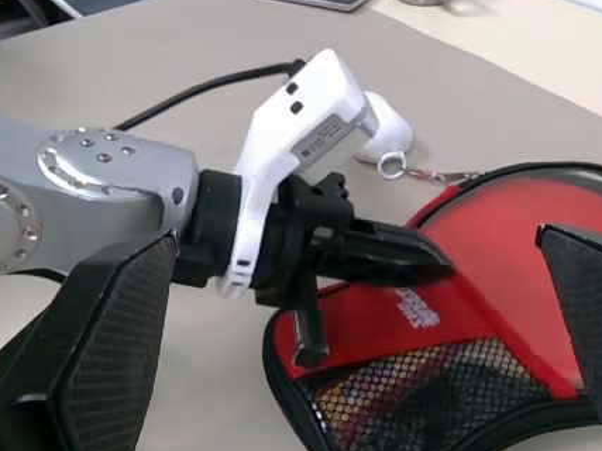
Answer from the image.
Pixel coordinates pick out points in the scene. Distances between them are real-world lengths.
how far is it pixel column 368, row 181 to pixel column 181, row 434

21.9 cm.

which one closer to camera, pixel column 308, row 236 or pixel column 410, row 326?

Pixel column 308, row 236.

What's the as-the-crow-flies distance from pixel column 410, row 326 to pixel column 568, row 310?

20.1 cm.

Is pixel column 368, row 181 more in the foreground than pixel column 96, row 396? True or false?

False.

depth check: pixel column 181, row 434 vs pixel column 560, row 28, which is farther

Pixel column 560, row 28.

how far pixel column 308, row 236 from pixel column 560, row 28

51.7 cm.

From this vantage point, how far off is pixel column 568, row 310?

9.5 cm.

